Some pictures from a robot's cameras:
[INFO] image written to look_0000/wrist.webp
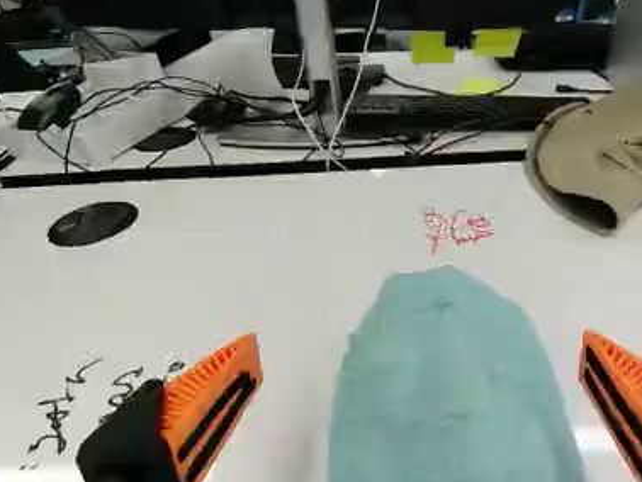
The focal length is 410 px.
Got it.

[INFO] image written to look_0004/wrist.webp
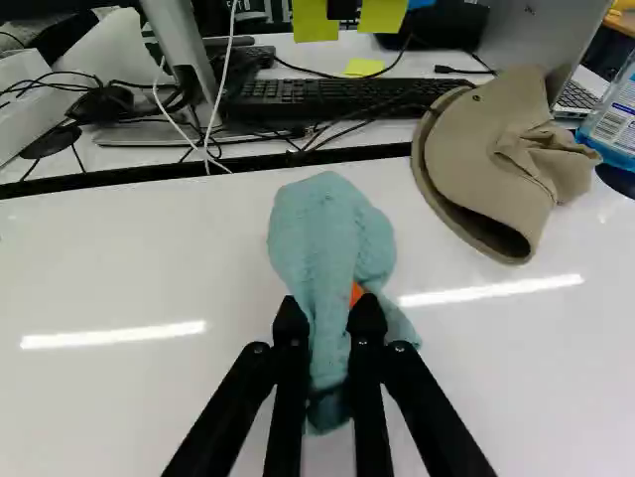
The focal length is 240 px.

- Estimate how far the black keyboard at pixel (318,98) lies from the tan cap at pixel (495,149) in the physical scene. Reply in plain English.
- About 10.0 inches apart.
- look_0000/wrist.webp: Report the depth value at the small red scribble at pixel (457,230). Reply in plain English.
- It's roughly 16.9 inches from the lens.
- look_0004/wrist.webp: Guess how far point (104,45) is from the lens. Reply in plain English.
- The camera is 14.4 inches from point (104,45).
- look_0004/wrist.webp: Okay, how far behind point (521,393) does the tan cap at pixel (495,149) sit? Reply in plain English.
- By about 5.2 inches.
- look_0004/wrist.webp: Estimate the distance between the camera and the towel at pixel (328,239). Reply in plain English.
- Estimated at 5.1 inches.
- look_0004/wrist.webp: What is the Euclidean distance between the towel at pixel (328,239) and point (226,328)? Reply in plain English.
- They're about 5.0 inches apart.
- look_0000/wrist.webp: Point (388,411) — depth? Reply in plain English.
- About 8.8 inches from the camera.
